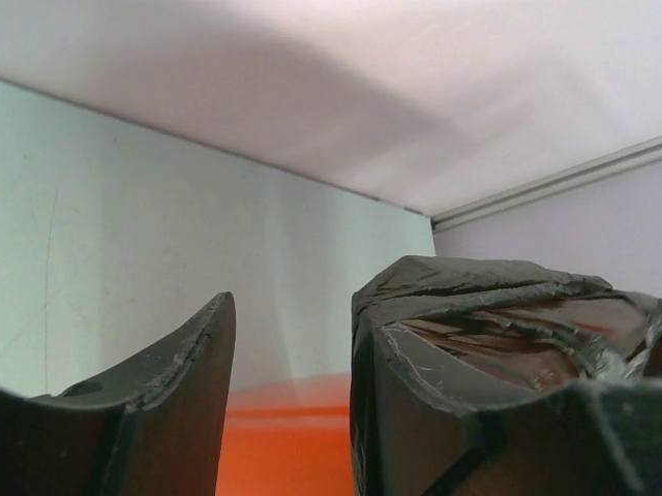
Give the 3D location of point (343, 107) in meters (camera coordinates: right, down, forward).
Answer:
(0.014, -0.161, 0.512)

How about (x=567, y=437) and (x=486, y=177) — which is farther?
(x=486, y=177)

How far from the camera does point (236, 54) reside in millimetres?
403

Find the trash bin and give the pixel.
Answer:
(286, 439)

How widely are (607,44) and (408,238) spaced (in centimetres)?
42.9

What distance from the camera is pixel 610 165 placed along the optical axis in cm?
74.4

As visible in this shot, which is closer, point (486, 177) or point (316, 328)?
point (316, 328)

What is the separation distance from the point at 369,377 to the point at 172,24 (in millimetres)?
363

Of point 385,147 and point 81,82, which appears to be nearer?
point 81,82

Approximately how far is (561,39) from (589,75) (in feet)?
0.304

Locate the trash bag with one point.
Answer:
[518,315]

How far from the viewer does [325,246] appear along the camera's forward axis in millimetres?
656

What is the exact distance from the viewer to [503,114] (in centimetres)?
57.2

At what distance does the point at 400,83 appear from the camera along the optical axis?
48.2cm

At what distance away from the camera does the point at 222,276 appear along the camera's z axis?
514 mm

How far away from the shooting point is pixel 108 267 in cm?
41.9

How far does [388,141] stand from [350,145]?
0.052 meters

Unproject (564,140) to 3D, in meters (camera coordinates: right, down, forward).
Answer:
(0.334, -0.156, 0.665)

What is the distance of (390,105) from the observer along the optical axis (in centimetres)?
51.9
